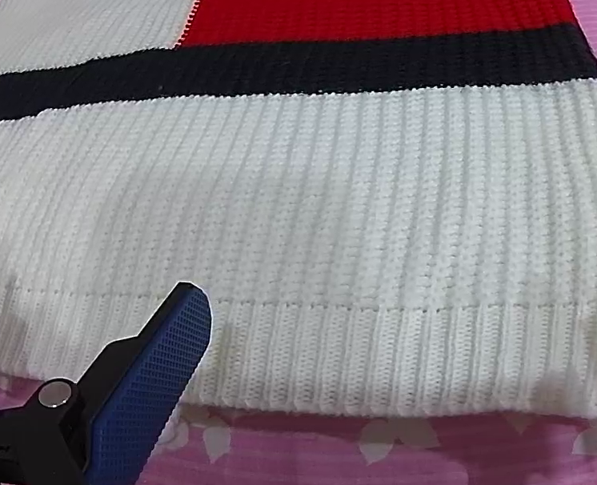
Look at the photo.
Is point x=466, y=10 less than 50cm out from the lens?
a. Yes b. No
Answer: a
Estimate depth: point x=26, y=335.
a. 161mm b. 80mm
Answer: a
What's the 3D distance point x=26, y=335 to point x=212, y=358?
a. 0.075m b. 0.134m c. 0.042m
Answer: a
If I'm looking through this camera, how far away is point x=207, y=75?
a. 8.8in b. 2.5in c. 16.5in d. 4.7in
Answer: a
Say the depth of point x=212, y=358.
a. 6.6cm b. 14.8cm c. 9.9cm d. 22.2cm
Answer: b
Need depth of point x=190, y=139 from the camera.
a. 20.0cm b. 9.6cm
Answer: a
